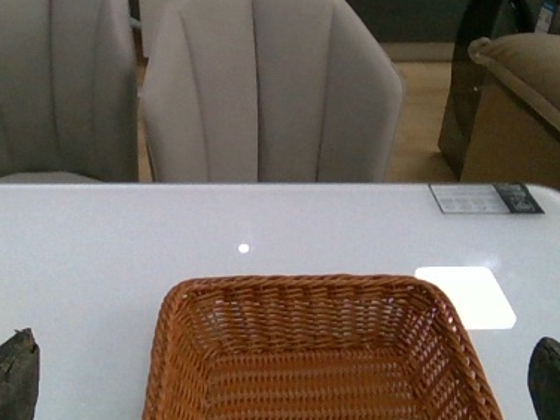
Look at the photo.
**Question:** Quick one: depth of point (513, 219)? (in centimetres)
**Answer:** Roughly 80.9 centimetres.

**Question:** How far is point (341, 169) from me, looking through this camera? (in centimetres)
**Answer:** Roughly 116.1 centimetres.

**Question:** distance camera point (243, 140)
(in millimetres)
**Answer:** Roughly 1151 millimetres.

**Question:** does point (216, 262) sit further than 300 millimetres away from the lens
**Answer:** Yes.

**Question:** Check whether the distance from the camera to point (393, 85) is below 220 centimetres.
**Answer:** Yes.

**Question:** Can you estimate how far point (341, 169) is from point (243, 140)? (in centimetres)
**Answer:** Roughly 19.8 centimetres.

